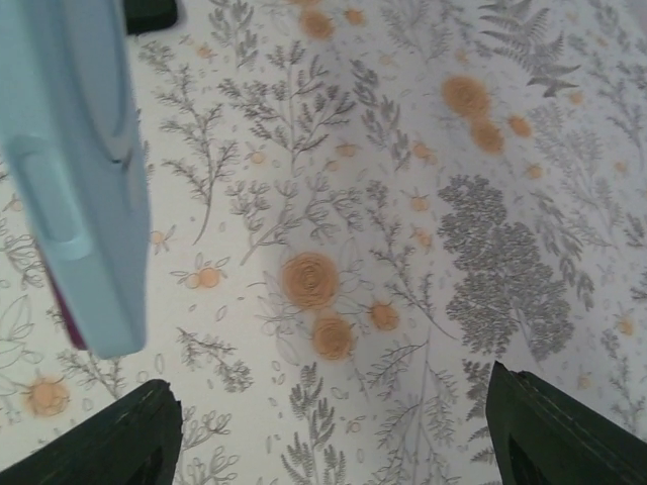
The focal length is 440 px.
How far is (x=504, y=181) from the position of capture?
35.9 cm

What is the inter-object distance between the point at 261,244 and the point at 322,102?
0.419ft

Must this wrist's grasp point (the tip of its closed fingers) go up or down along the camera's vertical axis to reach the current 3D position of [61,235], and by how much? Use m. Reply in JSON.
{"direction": "up", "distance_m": 0.036}

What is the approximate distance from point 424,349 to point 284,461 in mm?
115

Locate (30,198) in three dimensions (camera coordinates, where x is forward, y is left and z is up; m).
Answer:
(0.083, 0.055, 0.008)

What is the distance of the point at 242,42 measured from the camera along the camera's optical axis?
13.47 inches

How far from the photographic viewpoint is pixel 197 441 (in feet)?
0.811

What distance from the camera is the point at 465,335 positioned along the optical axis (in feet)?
1.002

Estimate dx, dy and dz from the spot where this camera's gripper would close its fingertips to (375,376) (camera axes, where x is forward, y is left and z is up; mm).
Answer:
(187, -30, -53)

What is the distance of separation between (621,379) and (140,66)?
0.429 meters

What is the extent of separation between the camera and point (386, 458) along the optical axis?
0.267m

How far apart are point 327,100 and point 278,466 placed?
0.261m

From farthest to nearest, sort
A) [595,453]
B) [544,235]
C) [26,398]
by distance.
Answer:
1. [544,235]
2. [26,398]
3. [595,453]

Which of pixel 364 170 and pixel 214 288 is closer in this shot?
pixel 214 288

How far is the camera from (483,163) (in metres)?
0.359

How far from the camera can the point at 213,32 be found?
33.9 centimetres

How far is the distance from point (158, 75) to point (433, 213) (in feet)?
0.745

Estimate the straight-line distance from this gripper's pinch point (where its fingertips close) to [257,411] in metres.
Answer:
0.183

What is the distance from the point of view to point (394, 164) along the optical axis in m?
0.339

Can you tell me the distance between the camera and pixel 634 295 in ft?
1.154

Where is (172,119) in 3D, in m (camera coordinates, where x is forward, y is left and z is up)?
(0.308, 0.106, 0.086)

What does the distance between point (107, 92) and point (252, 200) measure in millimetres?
197

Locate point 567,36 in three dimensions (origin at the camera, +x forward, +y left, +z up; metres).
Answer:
(0.438, -0.251, 0.212)

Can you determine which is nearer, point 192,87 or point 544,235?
point 192,87

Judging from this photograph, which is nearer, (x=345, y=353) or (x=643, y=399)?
(x=345, y=353)

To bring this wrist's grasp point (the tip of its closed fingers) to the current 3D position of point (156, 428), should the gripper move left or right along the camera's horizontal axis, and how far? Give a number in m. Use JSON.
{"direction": "left", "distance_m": 0.037}

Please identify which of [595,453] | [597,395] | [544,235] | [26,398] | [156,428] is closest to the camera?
[595,453]
